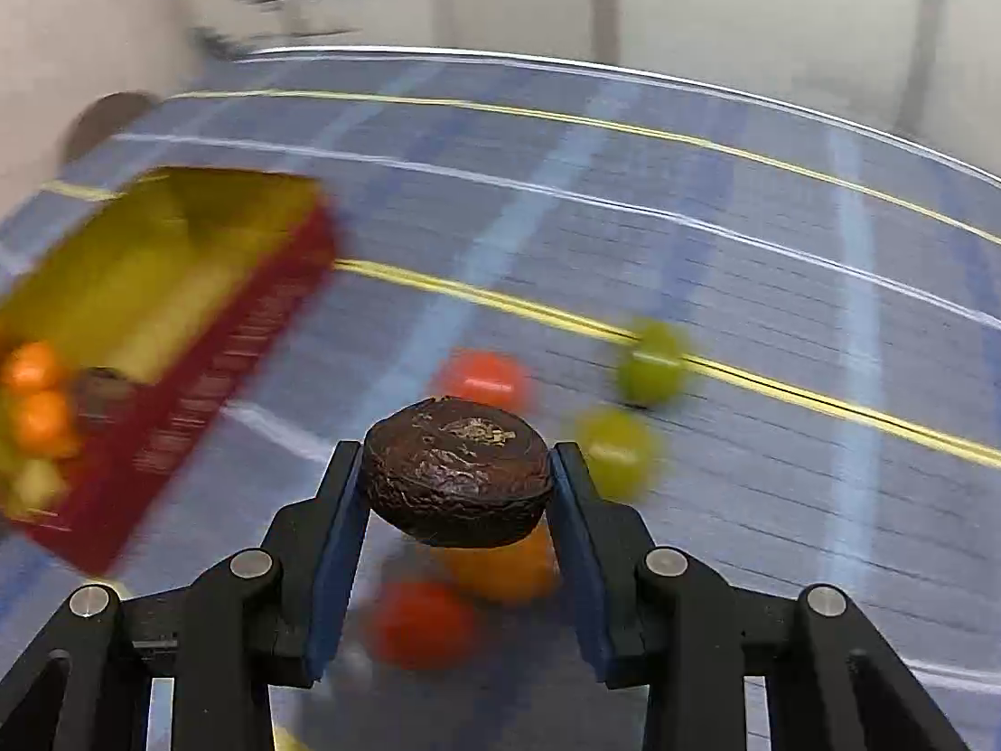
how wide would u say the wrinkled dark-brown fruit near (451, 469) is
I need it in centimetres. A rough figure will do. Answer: 4
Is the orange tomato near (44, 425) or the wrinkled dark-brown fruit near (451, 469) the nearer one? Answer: wrinkled dark-brown fruit
